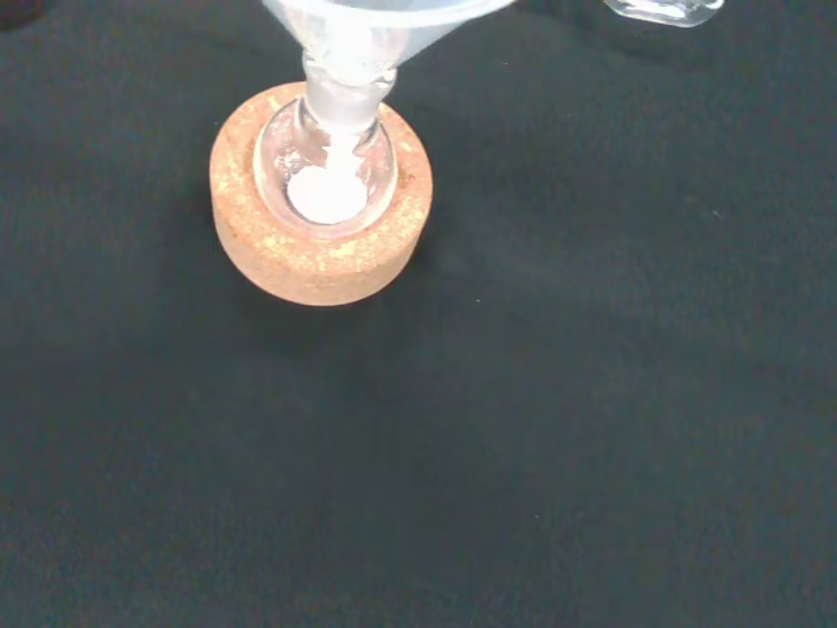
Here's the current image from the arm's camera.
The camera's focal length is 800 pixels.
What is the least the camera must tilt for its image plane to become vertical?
66 degrees.
